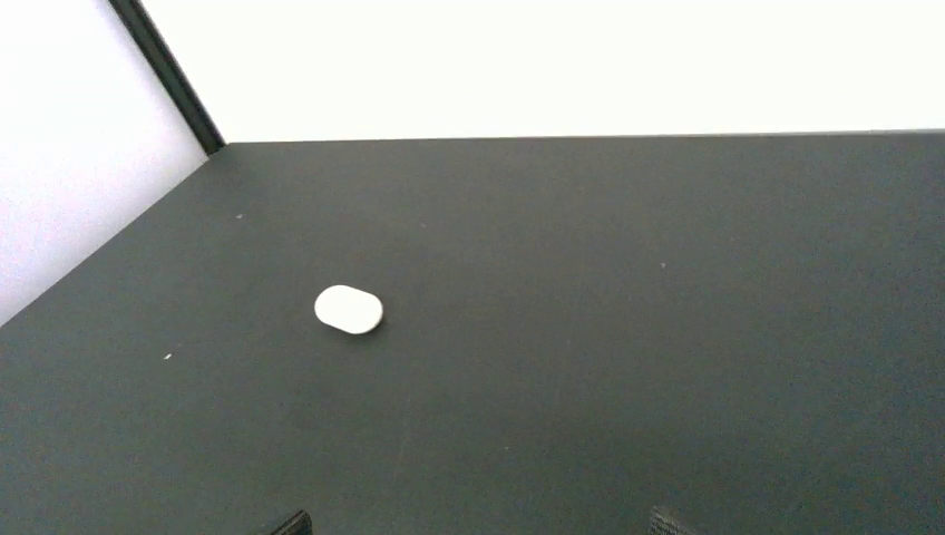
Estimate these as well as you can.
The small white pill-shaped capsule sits four hundred fifteen millimetres from the camera.
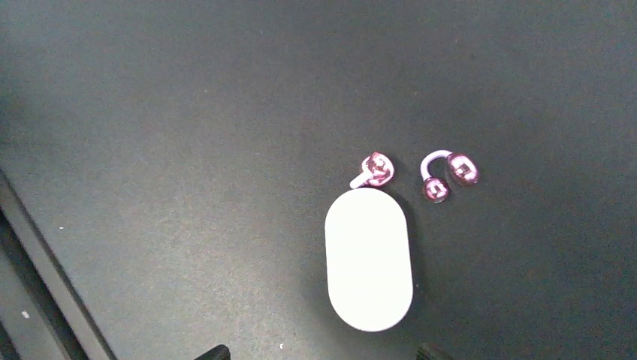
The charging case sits one hundred fifty-seven millimetres from the camera.
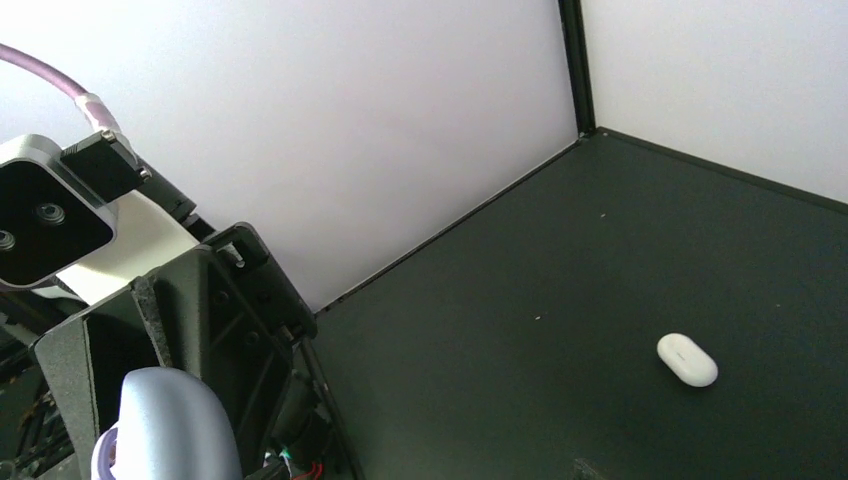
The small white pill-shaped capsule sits four hundred seventy millimetres from the camera.
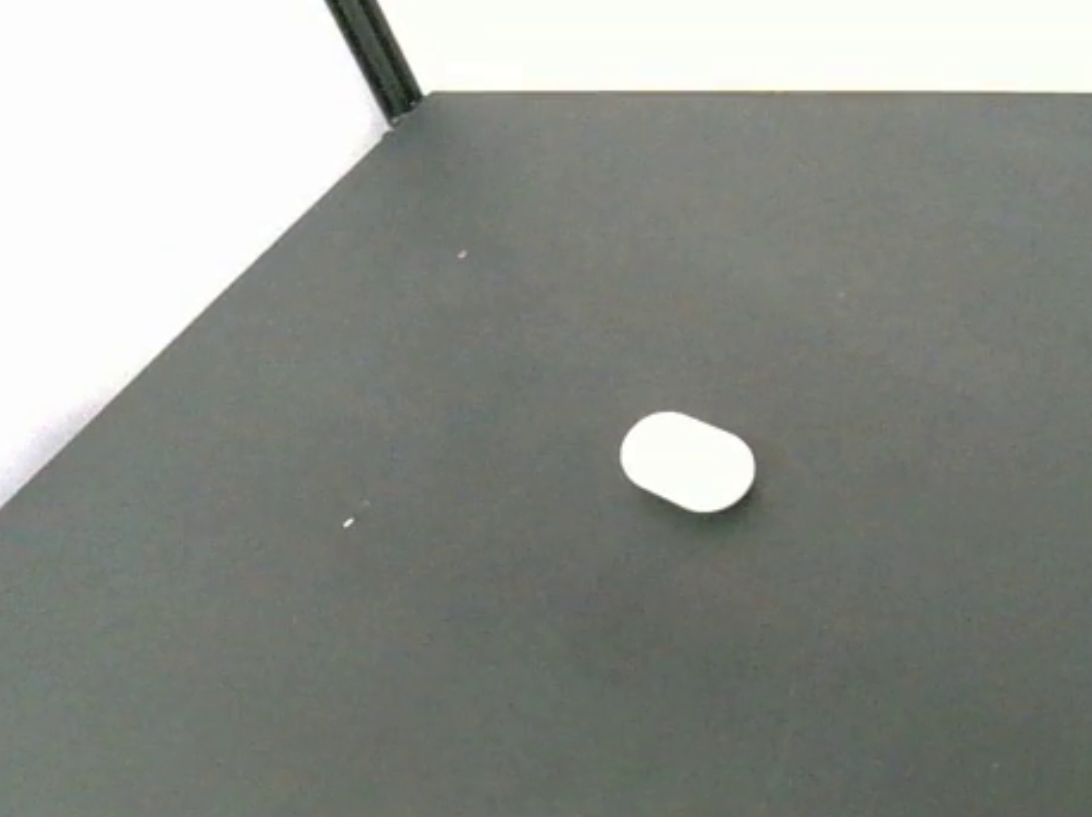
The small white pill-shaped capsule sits four hundred fifty-three millimetres from the camera.
